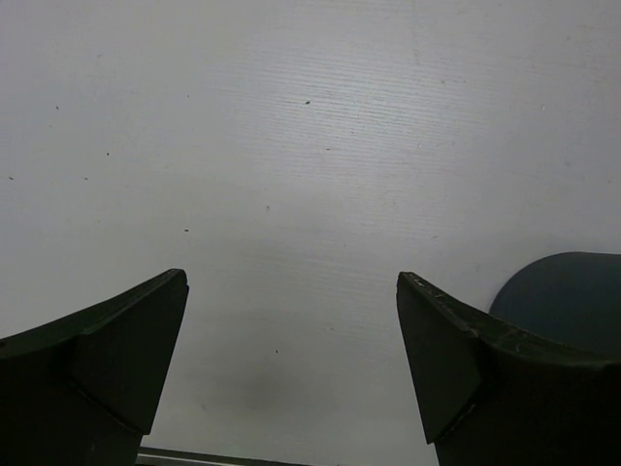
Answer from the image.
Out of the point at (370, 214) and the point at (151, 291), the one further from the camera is the point at (370, 214).
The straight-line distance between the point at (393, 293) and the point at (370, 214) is 7.5 cm.
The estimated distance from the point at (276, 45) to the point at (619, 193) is 33.2 cm.
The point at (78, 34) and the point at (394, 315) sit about 37.7 cm from each other.
